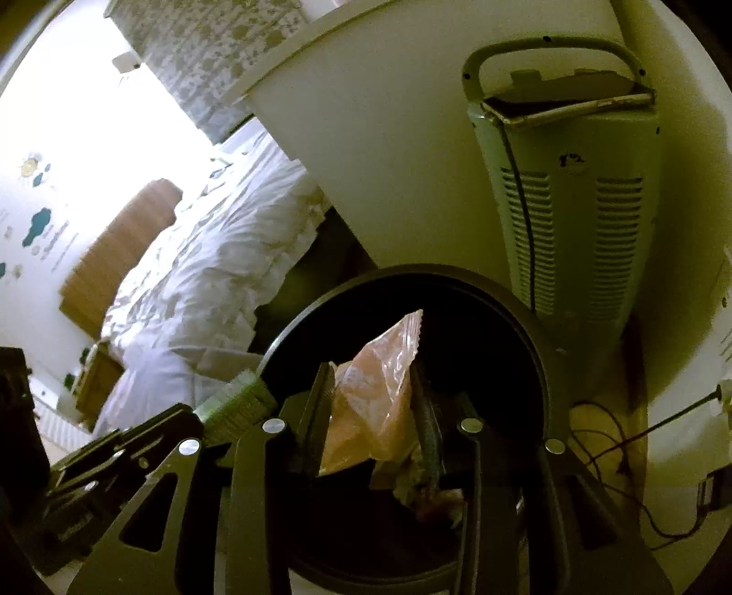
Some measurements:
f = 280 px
* **orange plastic wrapper position in the image:** (375, 403)
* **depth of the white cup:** No white cup in this image.
